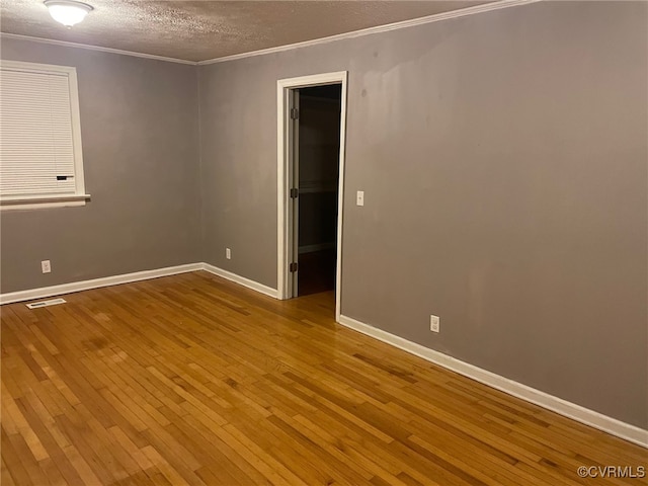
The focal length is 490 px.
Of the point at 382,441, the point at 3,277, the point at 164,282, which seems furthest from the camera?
the point at 164,282

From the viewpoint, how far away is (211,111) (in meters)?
5.35

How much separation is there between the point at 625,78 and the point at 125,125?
4371mm

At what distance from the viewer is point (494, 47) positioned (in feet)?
9.55

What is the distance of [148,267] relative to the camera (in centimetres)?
538

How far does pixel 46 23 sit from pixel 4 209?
1704 mm

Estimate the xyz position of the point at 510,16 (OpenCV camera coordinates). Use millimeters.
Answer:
(1079, -1307, 2816)

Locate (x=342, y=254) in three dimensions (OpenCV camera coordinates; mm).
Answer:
(157, 98, 4090)

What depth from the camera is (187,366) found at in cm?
337

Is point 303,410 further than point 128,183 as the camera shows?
No

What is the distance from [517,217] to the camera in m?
2.91

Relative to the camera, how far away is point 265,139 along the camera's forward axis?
4.73 meters

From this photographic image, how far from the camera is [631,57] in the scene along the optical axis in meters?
2.39

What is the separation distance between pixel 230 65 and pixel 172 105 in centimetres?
82

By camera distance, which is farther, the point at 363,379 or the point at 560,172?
the point at 363,379

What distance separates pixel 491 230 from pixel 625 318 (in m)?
0.87

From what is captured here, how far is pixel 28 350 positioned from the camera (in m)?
3.53

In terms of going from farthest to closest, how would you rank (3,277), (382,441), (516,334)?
(3,277) → (516,334) → (382,441)

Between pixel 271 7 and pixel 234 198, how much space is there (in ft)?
8.23

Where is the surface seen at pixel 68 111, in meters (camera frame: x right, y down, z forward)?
(-2.41, -1.24, 4.60)

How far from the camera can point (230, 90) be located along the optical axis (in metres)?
5.05

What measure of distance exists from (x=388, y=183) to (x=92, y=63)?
10.3ft
